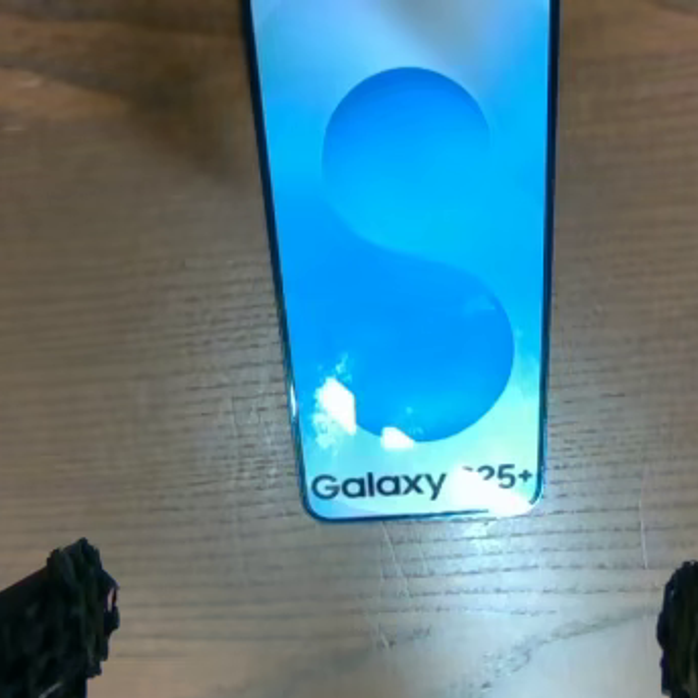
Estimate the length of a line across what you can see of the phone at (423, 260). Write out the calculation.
Physical size ≈ 7.4 cm
Endpoints: (273, 260), (550, 260)
Apparent size = 550 - 273 = 277 px
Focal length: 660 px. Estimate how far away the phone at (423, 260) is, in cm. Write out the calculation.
Distance = focal length · physical size / apparent size = 660 · 7.4 / 277 = 17.6 cm
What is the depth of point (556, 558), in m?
0.227
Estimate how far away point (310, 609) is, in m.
0.231
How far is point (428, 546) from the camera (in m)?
0.223
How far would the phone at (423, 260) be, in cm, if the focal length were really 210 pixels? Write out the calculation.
Distance = focal length · physical size / apparent size = 210 · 7.4 / 277 = 5.6 cm
